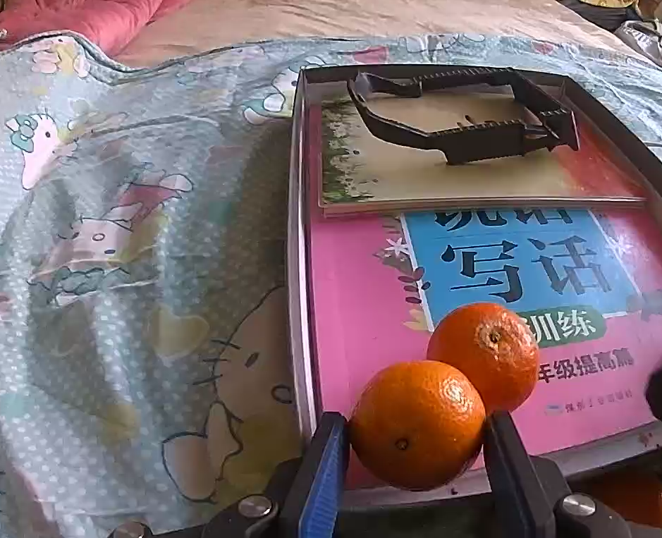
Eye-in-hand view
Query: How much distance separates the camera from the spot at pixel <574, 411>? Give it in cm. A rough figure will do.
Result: It's 14 cm away.
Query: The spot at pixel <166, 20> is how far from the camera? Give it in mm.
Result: Close to 681 mm.
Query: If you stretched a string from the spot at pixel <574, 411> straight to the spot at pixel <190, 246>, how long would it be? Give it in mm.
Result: It's about 197 mm.
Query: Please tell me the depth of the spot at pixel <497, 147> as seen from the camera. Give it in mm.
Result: The camera is 235 mm from the spot at pixel <497, 147>.
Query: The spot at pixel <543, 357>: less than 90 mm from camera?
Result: Nope
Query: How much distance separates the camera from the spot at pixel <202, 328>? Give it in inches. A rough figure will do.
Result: Approximately 7 in.
